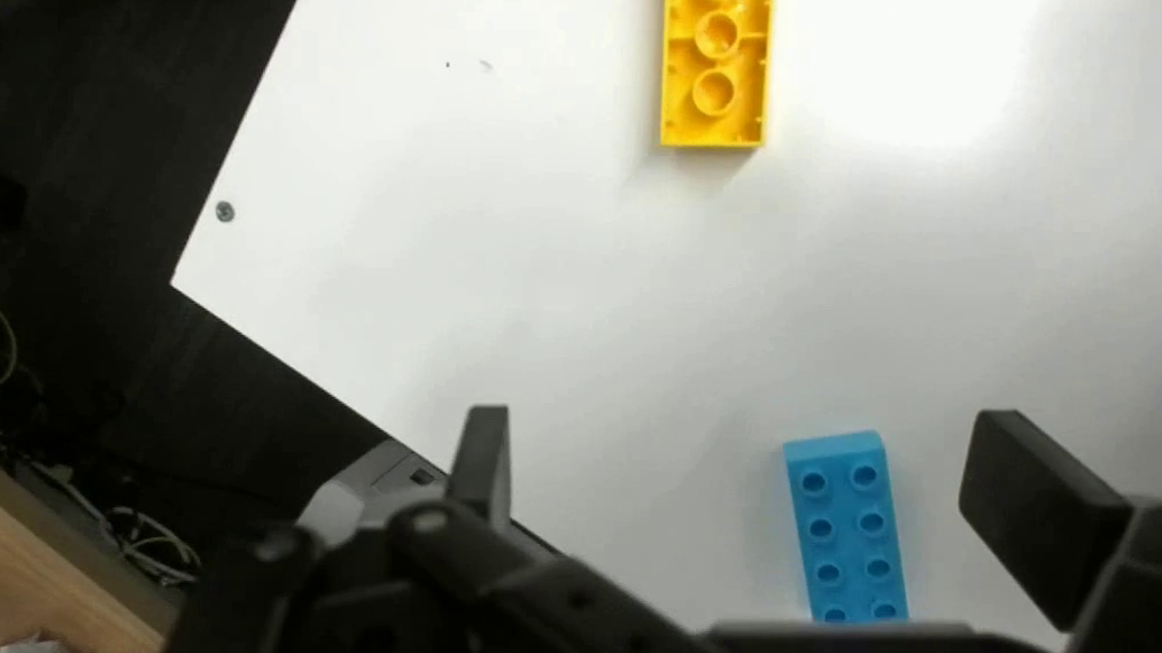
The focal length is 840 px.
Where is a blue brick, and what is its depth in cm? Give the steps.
Pixel: (834, 464)
Endpoints: (800, 537), (896, 522)
Size in the image = sqrt((896 - 800)^2 + (537 - 522)^2) = 97 px
Physical size ≈ 3.1 cm
Depth = focal length * physical size / size in the image = 840 * 3.1 / 97 = 26.8 cm
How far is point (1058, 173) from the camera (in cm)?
25.9
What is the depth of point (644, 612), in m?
0.089
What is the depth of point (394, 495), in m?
1.097
